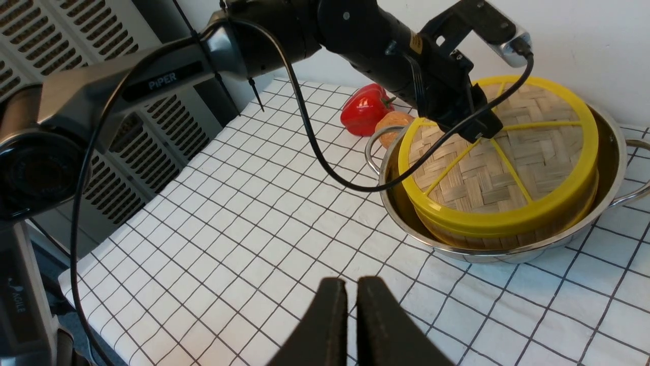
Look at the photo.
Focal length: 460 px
The spot at pixel (629, 100) further away than the lid at (528, 153)? Reply YES or NO.
=> YES
Ranking the spot at pixel (53, 216) and the spot at pixel (12, 329) by distance from the camera, which comes out farther?
=> spot at pixel (53, 216)
If I'm looking through this camera, how far away is the spot at pixel (198, 283)? [centimetres] Digits only.
=> 72.3
how far is the lid at (528, 153) from the spot at pixel (306, 213) in real life
[centimetres] Digits only.
=> 35.7
In this picture, how far from the camera is the spot at pixel (306, 38)? [centimetres] Digits only.
=> 35.9
Figure out whether the spot at pixel (306, 213) or the spot at pixel (552, 231) is nearer the camera.
=> spot at pixel (552, 231)
The spot at pixel (306, 38) from the spot at pixel (53, 216), distance? [centimetres] Digits only.
=> 87.9
